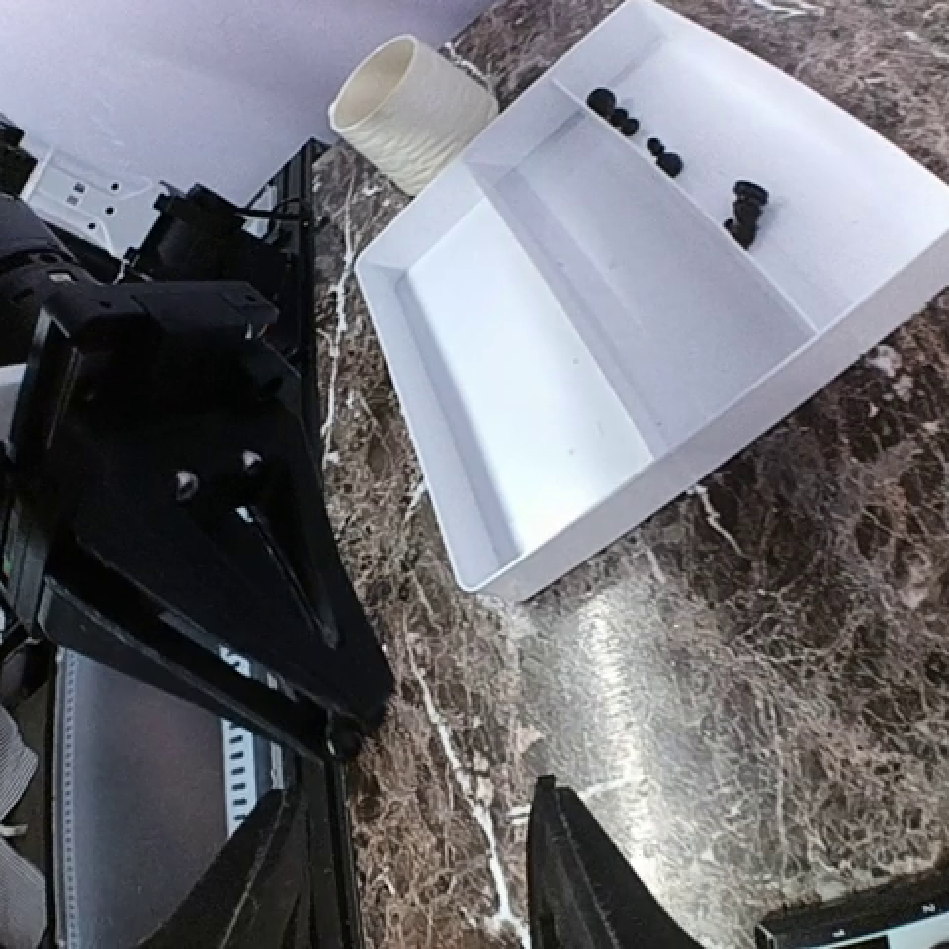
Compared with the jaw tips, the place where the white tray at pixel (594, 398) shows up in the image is higher.
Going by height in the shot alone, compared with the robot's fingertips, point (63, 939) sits lower.
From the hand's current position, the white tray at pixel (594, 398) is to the right.
